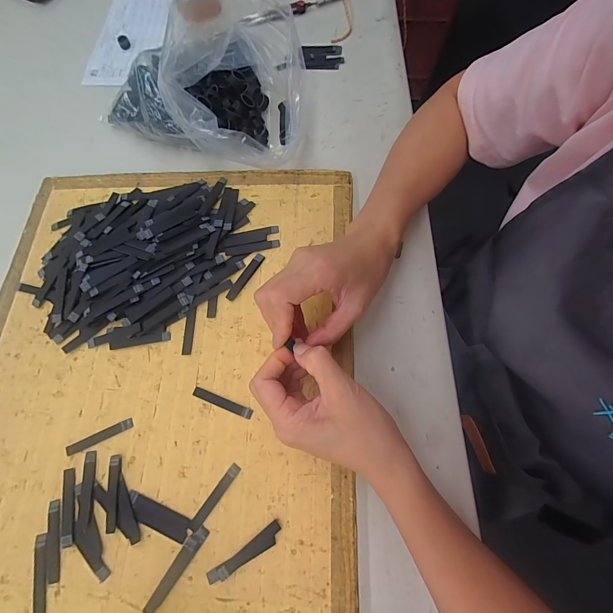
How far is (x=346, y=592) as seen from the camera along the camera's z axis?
25.6cm

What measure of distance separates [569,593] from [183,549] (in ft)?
1.432

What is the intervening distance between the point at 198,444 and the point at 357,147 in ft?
1.278

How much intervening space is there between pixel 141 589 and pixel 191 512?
64 millimetres

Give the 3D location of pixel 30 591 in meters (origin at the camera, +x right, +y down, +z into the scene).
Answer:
(-0.227, 0.235, 0.268)

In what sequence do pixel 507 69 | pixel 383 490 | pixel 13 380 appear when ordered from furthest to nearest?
pixel 13 380 > pixel 507 69 > pixel 383 490

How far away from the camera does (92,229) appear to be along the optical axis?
366mm

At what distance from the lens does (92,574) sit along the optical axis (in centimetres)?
26.8

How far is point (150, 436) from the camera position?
0.302 metres

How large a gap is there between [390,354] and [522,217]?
17.4 cm

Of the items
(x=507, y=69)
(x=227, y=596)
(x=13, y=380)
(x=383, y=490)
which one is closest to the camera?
(x=383, y=490)

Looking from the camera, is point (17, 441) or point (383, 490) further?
point (17, 441)

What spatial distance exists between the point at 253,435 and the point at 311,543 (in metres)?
0.098

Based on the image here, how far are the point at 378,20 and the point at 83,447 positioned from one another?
2.240 ft

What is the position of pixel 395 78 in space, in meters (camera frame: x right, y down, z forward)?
(0.126, -0.323, 0.459)

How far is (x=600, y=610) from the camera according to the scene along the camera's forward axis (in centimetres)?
33.4

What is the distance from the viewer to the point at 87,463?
11.61 inches

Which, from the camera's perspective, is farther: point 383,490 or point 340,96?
point 340,96

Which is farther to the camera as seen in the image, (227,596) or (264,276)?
(264,276)

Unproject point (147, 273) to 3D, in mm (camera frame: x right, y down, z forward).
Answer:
(-167, -34, 340)

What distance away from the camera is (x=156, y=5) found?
542mm

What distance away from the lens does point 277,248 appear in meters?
0.362

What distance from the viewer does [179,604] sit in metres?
0.259
